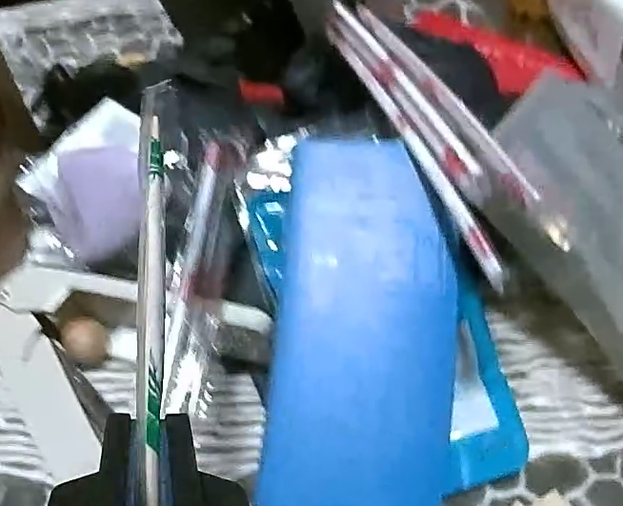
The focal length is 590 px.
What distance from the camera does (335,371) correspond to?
23.3 centimetres

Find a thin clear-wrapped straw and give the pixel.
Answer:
(152, 243)

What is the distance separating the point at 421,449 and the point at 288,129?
7.21 inches

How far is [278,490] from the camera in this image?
0.219 metres

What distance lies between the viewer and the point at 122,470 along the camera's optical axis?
0.324 ft

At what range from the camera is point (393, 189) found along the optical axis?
0.842ft

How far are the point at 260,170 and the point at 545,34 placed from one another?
38.5 centimetres

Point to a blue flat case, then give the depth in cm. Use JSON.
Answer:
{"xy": [365, 329], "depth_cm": 23.7}

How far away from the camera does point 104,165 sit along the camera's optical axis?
28.5 centimetres

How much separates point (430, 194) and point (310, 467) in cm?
12.4

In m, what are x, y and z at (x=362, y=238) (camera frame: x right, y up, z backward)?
(0.022, 0.006, -0.249)

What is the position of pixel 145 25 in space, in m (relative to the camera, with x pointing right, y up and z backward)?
(-0.156, 0.233, -0.547)

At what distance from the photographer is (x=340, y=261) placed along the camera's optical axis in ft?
0.811

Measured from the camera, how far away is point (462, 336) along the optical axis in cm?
27.2

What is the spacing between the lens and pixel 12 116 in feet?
1.163

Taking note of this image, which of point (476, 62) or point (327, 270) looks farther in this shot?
point (476, 62)

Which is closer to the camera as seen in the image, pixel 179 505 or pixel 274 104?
pixel 179 505

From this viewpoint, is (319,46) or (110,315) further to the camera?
(319,46)

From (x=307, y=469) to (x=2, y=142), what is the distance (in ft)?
0.887
